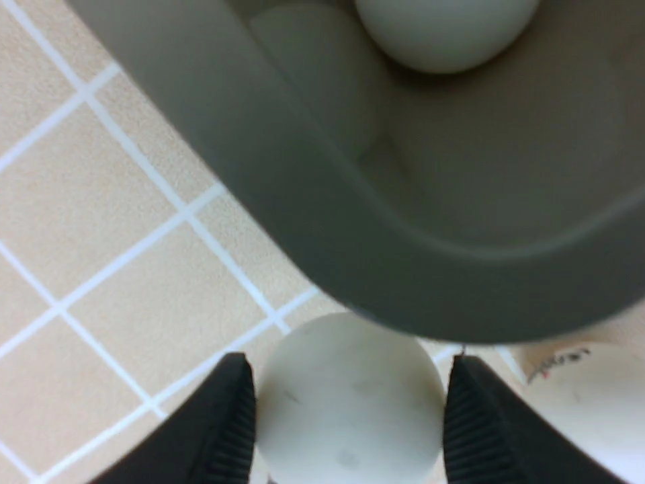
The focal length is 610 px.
Measured from the camera, the farther of the surface at (254, 272) and the surface at (318, 172) is the surface at (254, 272).
From where the picture was taken, the surface at (246, 229) is about 0.167 m away.
Measured from the camera, the surface at (167, 142) is 0.161 m away.
